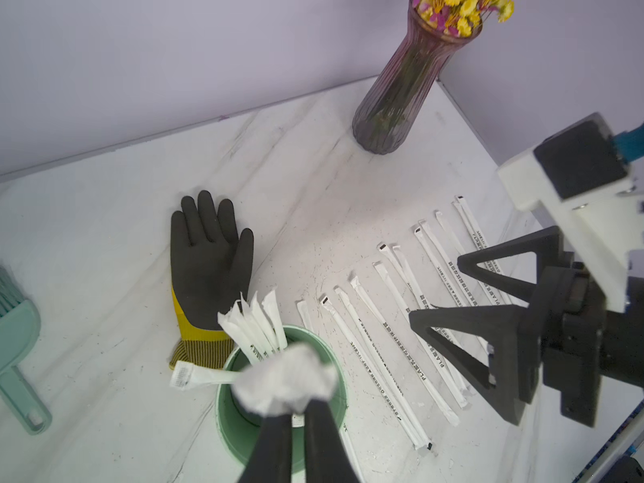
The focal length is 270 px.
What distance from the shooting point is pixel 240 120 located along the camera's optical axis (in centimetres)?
47.6

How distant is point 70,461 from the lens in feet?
0.920

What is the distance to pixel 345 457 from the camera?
0.064 metres

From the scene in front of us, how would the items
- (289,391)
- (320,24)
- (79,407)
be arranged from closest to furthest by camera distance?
(289,391) < (79,407) < (320,24)

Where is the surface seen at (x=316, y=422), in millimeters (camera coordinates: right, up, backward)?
(-2, -45, -73)

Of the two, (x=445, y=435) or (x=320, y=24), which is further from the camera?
(x=320, y=24)

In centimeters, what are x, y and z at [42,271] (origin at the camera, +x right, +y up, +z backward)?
(-36.9, -3.7, -32.7)

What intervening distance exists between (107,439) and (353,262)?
37.8 centimetres

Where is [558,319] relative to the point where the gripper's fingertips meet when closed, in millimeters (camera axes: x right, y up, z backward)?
(132, 11, -59)

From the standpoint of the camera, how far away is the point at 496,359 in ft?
0.536

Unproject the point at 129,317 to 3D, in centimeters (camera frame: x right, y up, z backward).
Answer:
(-25.3, -9.3, -33.8)

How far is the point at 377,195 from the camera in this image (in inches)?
19.54

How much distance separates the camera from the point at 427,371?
0.415 meters

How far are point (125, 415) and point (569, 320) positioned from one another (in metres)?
0.421

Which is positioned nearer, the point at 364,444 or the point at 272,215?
the point at 364,444

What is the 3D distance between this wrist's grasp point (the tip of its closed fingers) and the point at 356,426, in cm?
32.9

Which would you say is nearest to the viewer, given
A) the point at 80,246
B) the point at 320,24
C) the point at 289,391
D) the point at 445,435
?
the point at 289,391

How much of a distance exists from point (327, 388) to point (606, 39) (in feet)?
2.168

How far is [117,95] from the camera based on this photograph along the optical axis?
36.5 cm

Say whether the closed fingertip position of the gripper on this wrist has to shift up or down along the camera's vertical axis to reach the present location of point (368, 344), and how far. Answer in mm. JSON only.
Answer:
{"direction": "down", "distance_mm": 90}

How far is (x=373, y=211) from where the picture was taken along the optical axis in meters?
0.483

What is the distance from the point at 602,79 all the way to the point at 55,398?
88.5 centimetres

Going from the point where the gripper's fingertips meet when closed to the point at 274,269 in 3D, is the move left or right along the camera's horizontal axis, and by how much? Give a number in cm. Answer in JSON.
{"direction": "left", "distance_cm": 6.6}

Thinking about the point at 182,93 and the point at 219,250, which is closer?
the point at 219,250

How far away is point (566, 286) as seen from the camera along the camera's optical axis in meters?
0.169

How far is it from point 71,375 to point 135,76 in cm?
37.2

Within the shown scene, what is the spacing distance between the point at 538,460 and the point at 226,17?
2.376ft
